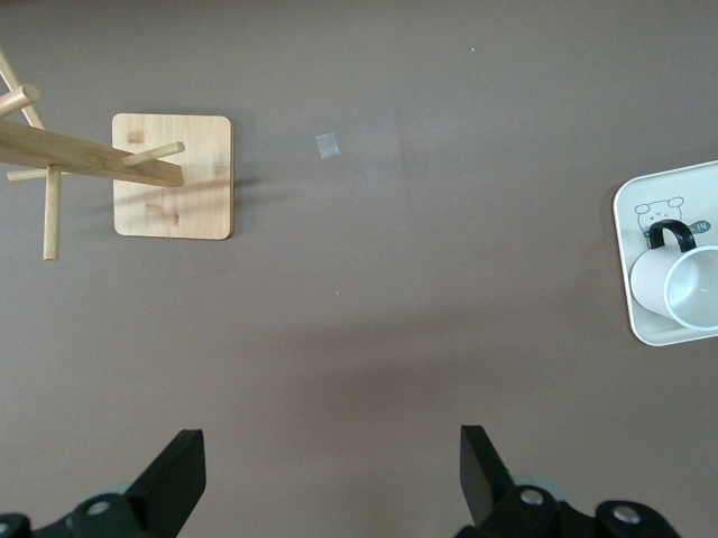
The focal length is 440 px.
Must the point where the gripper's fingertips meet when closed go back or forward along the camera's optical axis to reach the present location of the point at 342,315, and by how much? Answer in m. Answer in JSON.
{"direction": "forward", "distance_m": 0.423}

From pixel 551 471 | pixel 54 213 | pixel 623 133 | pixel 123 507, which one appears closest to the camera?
pixel 123 507

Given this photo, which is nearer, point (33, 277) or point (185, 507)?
point (185, 507)

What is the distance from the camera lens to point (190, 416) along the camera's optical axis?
2.029 feet

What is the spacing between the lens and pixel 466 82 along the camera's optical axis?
1.785 feet

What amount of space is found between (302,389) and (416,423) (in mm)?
165

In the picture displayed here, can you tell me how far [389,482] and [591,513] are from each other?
26.8 centimetres

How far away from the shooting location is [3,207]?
60.1 cm

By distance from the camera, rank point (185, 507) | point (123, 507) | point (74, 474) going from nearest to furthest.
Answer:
point (123, 507) → point (185, 507) → point (74, 474)

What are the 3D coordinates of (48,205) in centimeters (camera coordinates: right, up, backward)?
(-25.2, 5.5, -34.5)

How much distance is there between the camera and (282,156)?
0.57 meters

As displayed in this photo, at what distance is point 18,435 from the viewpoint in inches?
25.17

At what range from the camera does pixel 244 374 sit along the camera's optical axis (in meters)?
0.61

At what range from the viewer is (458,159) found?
0.56 meters

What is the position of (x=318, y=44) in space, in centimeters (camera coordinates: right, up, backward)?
(-5.7, 29.2, -55.0)

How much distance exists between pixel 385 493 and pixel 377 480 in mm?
23

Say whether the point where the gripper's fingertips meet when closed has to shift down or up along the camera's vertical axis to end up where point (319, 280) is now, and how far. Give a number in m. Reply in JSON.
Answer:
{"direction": "up", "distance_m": 0.053}

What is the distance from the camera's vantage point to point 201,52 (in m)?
0.56

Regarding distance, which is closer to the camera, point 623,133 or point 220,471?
point 623,133

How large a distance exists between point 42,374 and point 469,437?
0.70m

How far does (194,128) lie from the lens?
0.56m

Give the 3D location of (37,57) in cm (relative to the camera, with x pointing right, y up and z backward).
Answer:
(-43.2, 28.8, -57.4)

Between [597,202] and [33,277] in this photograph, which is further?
[33,277]

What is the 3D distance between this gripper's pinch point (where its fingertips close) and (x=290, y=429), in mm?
483

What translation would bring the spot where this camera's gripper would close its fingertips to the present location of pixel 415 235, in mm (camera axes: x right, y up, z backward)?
(80, 112, -405)

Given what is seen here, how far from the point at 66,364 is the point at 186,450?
2.023 feet

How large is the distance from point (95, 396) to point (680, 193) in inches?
33.01
